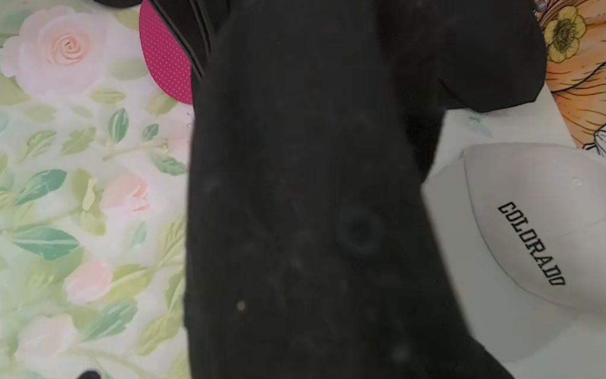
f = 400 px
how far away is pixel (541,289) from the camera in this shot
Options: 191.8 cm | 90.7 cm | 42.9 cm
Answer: 42.9 cm
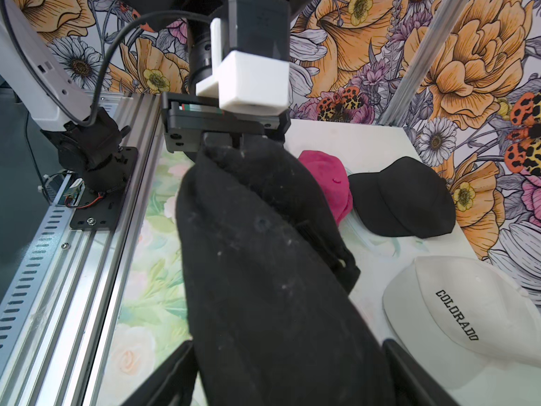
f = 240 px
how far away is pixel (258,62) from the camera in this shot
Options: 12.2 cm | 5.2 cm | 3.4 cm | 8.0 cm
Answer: 12.2 cm
